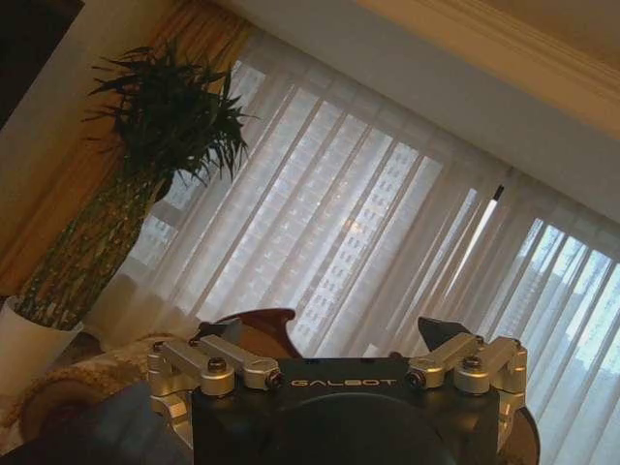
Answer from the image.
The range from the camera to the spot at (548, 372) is 2.32 m.
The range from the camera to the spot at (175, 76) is 1.66 m.
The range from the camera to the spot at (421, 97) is 2.05 m.
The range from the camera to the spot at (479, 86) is 1.71 m.
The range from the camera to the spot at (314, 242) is 2.41 m.
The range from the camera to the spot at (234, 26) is 2.37 m.
